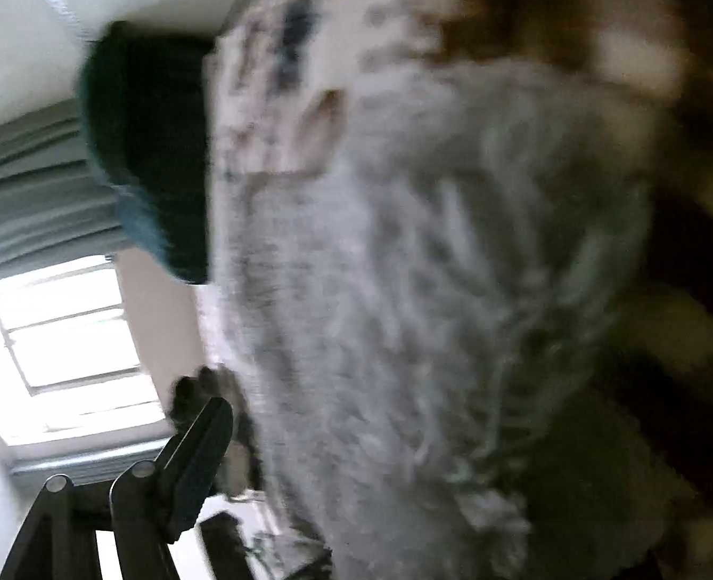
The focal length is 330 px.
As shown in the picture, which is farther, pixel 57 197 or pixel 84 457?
pixel 84 457

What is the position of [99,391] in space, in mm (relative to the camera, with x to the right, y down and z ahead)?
(-1783, 675, 1679)

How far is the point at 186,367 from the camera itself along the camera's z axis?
1873 millimetres

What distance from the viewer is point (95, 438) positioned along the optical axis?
1.68 m

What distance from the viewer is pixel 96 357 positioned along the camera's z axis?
1611mm

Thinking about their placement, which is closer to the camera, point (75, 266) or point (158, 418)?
point (75, 266)

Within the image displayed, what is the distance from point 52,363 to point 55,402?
0.35 meters

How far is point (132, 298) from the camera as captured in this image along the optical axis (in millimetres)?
1554

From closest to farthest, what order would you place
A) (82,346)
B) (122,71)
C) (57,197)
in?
1. (122,71)
2. (57,197)
3. (82,346)

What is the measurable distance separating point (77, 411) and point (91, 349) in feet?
1.92

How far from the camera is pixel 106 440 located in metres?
1.73

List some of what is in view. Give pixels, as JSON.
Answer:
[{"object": "pants", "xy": [412, 326]}]

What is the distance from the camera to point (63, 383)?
1503mm

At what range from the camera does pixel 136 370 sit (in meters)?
1.68

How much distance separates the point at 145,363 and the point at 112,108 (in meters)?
1.73

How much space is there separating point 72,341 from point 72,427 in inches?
31.00

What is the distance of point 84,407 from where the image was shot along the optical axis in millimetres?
1630

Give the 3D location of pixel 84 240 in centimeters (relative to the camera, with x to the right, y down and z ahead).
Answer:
(-139.7, -30.0, 125.1)
